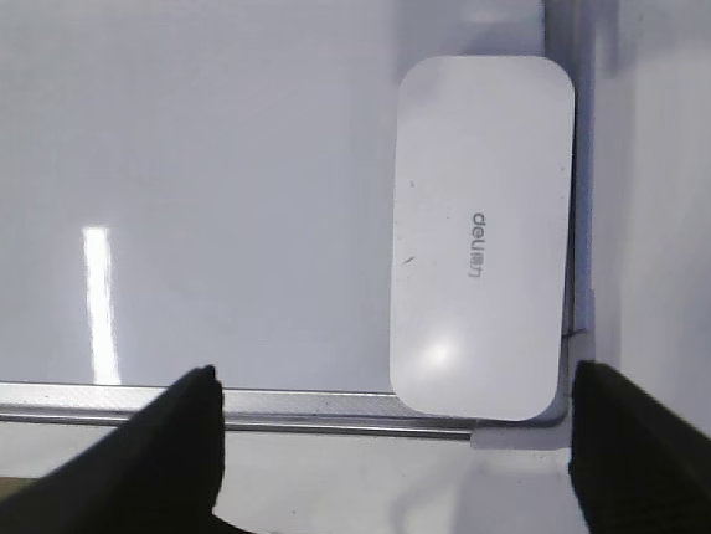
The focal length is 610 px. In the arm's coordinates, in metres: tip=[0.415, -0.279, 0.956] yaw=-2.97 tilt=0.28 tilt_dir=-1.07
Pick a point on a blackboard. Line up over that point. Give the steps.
Blackboard: at (248, 188)
Going straight down, the gripper lands at: (414, 295)
Error right in the picture ≈ -0.073 m
Error up in the picture ≈ 0.039 m
Picture right, in the arm's axes = (cos(yaw), sin(yaw)) = (cos(-2.97), sin(-2.97)) = (-0.985, -0.171)
Picture up, in the arm's axes = (-sin(yaw), cos(yaw)) = (0.171, -0.985)
Move = error right × picture right + error up × picture up = -0.073 × (-0.985, -0.171) + 0.039 × (0.171, -0.985) = (0.079, -0.026) m
Target = tip + move = (0.415, -0.279) + (0.079, -0.026) = (0.494, -0.305) m
Distance to move = √(0.079² + (-0.026)²) = 0.083 m
Already lined up (within 0.02 m)? 0.083 ≥ 0.02, so no
